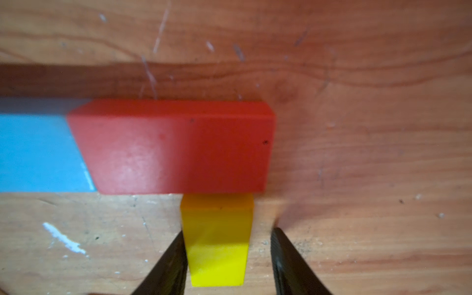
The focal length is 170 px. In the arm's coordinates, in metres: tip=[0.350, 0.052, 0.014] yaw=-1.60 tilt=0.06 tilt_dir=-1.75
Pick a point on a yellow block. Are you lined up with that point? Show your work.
Yellow block: pixel (217, 245)
Spot straight below the gripper: (232, 238)
Error right in the picture ≈ -0.007 m
Error up in the picture ≈ 0.015 m (measured in the arm's xy plane; from this camera angle, the point appears below the landing spot)
Picture right, in the arm's axes = (cos(yaw), sin(yaw)) = (cos(-1.60), sin(-1.60)) = (-0.029, -1.000)
Picture up, in the arm's axes = (-sin(yaw), cos(yaw)) = (1.000, -0.029)
Move = error right × picture right + error up × picture up = -0.007 × (-0.029, -1.000) + 0.015 × (1.000, -0.029) = (0.015, 0.007) m
New position = tip + move = (0.350, 0.052) + (0.015, 0.007) = (0.365, 0.059) m
Distance to move = √(0.015² + 0.007²) = 0.017 m
Lined up (within 0.02 m)? 0.017 < 0.02, so yes
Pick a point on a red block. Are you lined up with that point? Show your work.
Red block: pixel (178, 148)
Spot straight below the gripper: (232, 238)
Error right in the picture ≈ -0.019 m
Error up in the picture ≈ 0.063 m
Picture right, in the arm's axes = (cos(yaw), sin(yaw)) = (cos(-1.60), sin(-1.60)) = (-0.029, -1.000)
Picture up, in the arm's axes = (-sin(yaw), cos(yaw)) = (1.000, -0.029)
Move = error right × picture right + error up × picture up = -0.019 × (-0.029, -1.000) + 0.063 × (1.000, -0.029) = (0.064, 0.017) m
New position = tip + move = (0.350, 0.052) + (0.064, 0.017) = (0.414, 0.069) m
Distance to move = √(0.064² + 0.017²) = 0.066 m
Lined up (within 0.02 m)? 0.066 ≥ 0.02, so no
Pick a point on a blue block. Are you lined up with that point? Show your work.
Blue block: pixel (38, 153)
Spot straight below the gripper: (232, 238)
Error right in the picture ≈ -0.062 m
Error up in the picture ≈ 0.062 m
Picture right, in the arm's axes = (cos(yaw), sin(yaw)) = (cos(-1.60), sin(-1.60)) = (-0.029, -1.000)
Picture up, in the arm's axes = (-sin(yaw), cos(yaw)) = (1.000, -0.029)
Move = error right × picture right + error up × picture up = -0.062 × (-0.029, -1.000) + 0.062 × (1.000, -0.029) = (0.064, 0.060) m
New position = tip + move = (0.350, 0.052) + (0.064, 0.060) = (0.414, 0.112) m
Distance to move = √(0.064² + 0.060²) = 0.088 m
Lined up (within 0.02 m)? 0.088 ≥ 0.02, so no
